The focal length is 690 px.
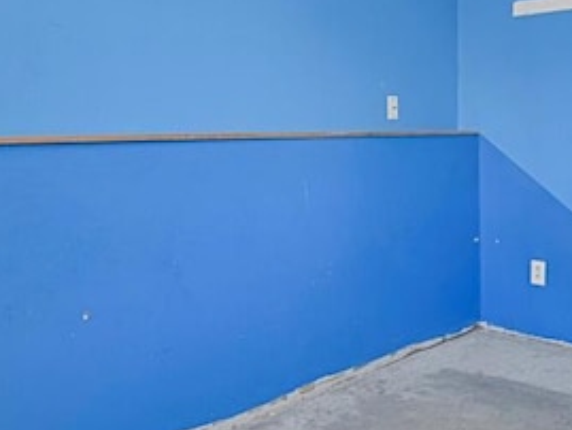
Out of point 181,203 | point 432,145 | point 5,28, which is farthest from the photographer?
point 432,145

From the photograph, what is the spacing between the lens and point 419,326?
3.47 m

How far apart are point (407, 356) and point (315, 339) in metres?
0.62

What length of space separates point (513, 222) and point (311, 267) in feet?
4.08

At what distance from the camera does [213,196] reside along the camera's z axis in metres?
2.62

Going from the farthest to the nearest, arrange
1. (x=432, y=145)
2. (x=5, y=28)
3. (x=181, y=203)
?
(x=432, y=145) > (x=181, y=203) > (x=5, y=28)

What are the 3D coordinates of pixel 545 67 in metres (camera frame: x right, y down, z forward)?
(1.30, -0.74, 3.27)

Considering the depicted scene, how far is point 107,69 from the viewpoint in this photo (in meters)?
2.36

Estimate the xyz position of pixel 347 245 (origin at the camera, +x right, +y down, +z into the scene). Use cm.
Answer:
(28, 13, 309)

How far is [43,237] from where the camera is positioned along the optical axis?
7.40ft

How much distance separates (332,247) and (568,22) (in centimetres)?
160

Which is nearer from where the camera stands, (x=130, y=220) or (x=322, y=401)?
(x=130, y=220)

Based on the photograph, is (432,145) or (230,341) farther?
(432,145)

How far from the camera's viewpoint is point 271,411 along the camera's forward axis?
2836mm

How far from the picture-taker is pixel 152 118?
8.09 feet

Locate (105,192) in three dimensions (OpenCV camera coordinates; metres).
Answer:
(-0.56, -0.08, 2.37)

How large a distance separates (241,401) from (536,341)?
161 cm

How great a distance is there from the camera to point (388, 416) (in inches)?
106

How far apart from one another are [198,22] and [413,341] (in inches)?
73.3

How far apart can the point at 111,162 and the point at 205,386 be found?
34.9 inches

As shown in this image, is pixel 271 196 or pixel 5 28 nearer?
pixel 5 28

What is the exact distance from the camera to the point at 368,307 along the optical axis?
322 centimetres

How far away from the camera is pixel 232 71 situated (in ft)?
8.72
